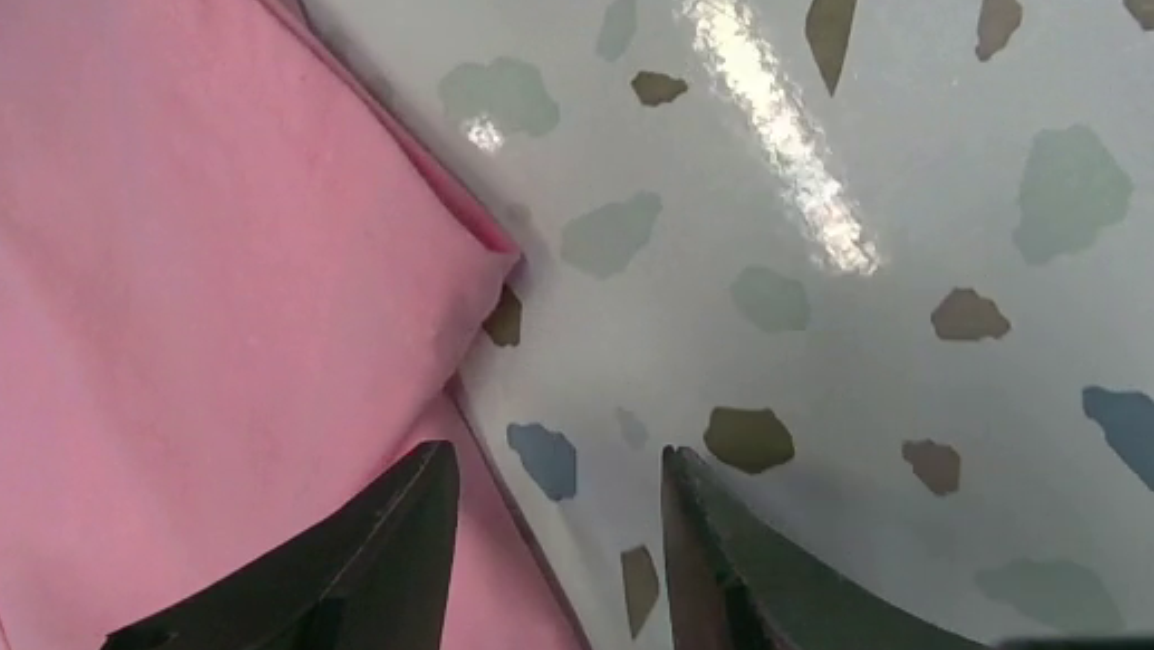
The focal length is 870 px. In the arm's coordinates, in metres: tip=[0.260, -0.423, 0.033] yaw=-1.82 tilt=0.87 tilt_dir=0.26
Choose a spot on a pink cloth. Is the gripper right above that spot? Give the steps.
Pink cloth: at (181, 295)
Spot straight below the gripper: (612, 439)
Error right in the picture ~ -0.104 m
Error up in the picture ~ 0.023 m
Picture right, in the arm's axes = (cos(yaw), sin(yaw)) = (cos(-1.82), sin(-1.82)) = (-0.247, -0.969)
Picture up, in the arm's axes = (-sin(yaw), cos(yaw)) = (0.969, -0.247)
Move = error right * picture right + error up * picture up = -0.104 * (-0.247, -0.969) + 0.023 * (0.969, -0.247) = (0.048, 0.095) m
Goal = tip + move = (0.260, -0.423) + (0.048, 0.095) = (0.308, -0.328) m
Length of the move = sqrt(0.048**2 + 0.095**2) = 0.106 m
Lined up (within 0.02 m)? 0.106 >= 0.02, so no
